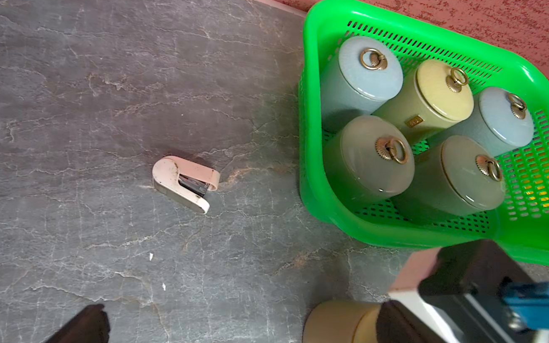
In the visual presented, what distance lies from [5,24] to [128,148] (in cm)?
19.4

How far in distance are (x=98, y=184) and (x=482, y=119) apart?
44.7cm

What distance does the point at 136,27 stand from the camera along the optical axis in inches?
13.15

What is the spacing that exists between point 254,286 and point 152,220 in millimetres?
120

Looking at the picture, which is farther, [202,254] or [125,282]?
[202,254]

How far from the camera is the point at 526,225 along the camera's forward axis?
0.417 metres

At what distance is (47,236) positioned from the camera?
0.236m

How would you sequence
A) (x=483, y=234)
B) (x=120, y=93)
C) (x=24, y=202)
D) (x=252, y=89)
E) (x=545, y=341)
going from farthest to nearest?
(x=483, y=234), (x=252, y=89), (x=120, y=93), (x=24, y=202), (x=545, y=341)

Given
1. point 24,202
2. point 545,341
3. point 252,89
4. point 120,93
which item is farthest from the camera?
point 252,89

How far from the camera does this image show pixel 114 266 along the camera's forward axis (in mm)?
250

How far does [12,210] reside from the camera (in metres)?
0.231

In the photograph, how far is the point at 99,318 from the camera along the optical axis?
0.087 metres

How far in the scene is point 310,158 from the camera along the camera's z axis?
0.822ft

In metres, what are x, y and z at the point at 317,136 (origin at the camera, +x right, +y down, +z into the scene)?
(0.037, -0.030, 0.258)

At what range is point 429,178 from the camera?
0.332m

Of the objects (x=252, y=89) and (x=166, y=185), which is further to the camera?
(x=252, y=89)

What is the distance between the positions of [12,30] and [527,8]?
0.713 m

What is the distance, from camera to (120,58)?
0.313 metres

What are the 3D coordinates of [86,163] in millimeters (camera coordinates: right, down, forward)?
(-191, -7, 265)

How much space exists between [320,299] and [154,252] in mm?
180

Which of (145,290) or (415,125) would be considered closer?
(145,290)

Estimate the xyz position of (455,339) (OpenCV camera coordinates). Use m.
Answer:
(0.075, 0.066, 0.132)

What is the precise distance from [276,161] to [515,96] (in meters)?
0.310
